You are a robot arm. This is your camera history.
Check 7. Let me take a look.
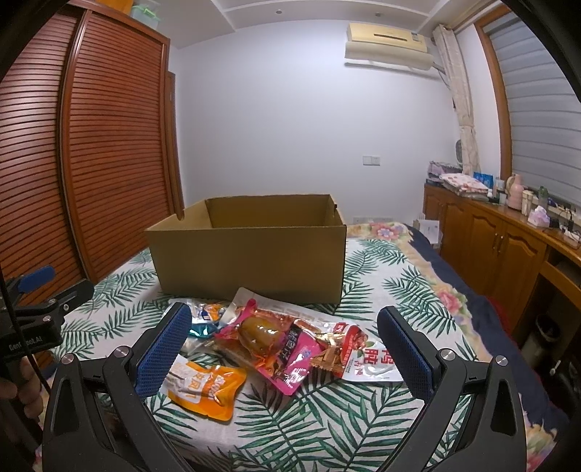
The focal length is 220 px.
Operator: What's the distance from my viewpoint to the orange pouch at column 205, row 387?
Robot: About 17 centimeters.
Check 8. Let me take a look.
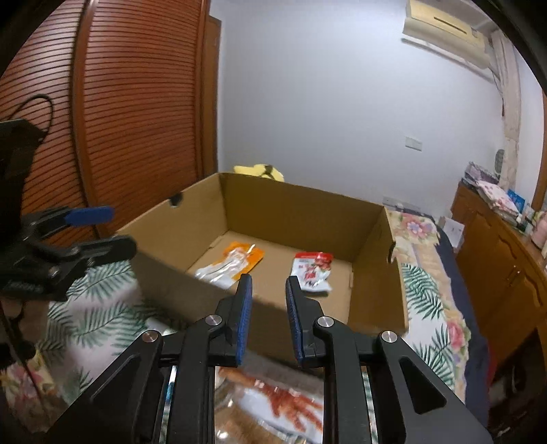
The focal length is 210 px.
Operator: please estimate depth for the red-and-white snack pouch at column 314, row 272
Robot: About 33 centimeters.
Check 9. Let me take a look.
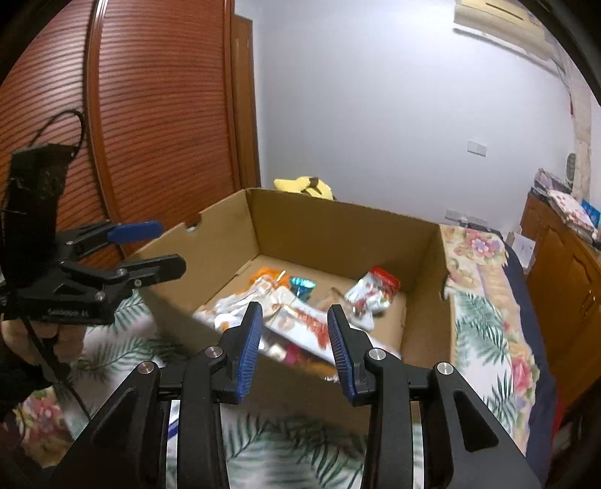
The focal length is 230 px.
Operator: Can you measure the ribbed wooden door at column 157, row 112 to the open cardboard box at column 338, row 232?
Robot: About 83 centimeters.
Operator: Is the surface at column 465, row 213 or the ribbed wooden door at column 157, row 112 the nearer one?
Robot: The ribbed wooden door at column 157, row 112.
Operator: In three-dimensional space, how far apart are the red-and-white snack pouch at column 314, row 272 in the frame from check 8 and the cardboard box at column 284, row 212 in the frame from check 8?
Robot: About 12 centimeters.
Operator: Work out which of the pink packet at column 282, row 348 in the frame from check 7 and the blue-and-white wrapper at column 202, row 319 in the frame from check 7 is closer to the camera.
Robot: The pink packet.
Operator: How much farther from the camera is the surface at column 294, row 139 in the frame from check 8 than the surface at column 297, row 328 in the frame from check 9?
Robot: 163 centimeters.
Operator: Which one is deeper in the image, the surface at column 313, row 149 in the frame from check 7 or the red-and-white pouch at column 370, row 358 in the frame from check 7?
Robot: The surface at column 313, row 149 in the frame from check 7.
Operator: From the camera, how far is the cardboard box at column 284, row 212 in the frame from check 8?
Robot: About 37 centimeters.
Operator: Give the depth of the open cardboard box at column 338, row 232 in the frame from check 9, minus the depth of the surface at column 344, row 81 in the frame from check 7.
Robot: -133 centimeters.
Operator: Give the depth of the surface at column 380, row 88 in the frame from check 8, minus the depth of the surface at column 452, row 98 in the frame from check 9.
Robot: 17 centimeters.
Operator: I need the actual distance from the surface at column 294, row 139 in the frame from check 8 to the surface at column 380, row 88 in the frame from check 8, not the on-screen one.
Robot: About 97 centimeters.
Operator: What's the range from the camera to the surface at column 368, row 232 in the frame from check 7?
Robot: About 132 centimeters.
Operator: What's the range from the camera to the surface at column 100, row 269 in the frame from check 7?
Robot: About 69 centimeters.
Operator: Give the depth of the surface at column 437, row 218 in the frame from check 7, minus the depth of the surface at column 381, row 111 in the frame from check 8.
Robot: 28 centimeters.
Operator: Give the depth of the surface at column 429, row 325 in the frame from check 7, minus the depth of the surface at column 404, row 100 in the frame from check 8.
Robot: -104 centimeters.
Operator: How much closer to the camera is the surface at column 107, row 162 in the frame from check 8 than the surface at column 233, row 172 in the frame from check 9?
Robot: 54 centimeters.
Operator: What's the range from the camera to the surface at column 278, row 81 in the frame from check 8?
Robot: About 162 centimeters.
